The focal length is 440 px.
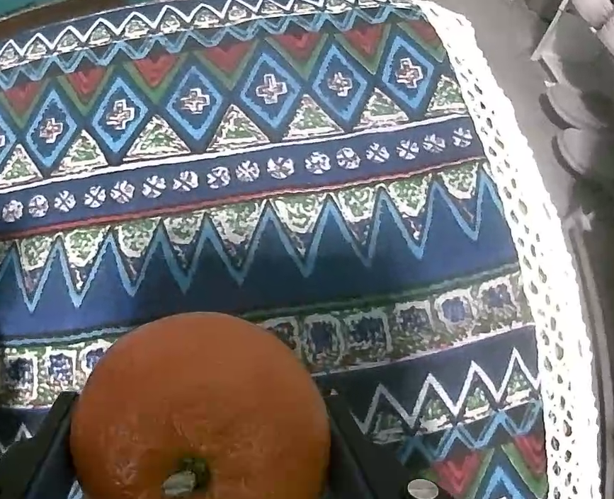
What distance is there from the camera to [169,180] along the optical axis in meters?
0.19

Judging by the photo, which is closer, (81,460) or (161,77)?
(81,460)

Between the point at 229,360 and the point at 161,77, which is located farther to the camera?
the point at 161,77

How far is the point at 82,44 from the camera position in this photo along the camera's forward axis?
0.19 metres

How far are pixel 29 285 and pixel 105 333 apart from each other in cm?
4.5

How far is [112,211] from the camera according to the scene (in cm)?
18.0

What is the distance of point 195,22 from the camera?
0.667ft

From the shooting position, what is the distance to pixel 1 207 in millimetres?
172

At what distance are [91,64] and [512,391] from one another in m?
0.24

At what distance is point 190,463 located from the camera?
7.3 cm

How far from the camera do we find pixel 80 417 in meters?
0.08

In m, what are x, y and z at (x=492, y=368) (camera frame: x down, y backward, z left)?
(0.043, -0.157, -0.075)

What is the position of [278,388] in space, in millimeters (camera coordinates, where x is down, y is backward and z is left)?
(28, -87, 5)

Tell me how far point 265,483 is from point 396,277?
0.11 m

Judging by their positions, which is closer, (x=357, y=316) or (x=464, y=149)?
(x=357, y=316)

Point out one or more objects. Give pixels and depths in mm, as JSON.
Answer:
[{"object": "cloth-covered table", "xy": [530, 260], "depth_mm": 171}]

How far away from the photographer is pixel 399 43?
0.21 meters

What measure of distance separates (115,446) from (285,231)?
4.80 inches
